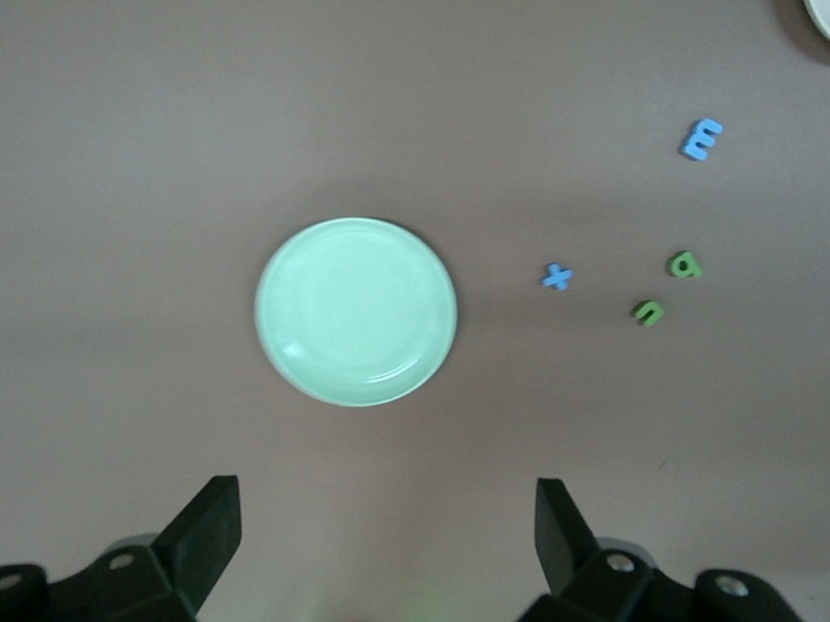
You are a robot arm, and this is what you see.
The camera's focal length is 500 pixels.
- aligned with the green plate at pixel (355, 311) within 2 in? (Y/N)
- N.
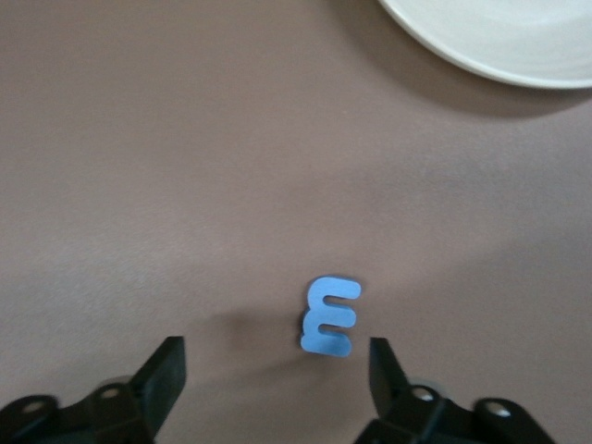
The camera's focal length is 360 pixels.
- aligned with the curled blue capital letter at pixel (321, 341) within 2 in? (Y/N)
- Y.
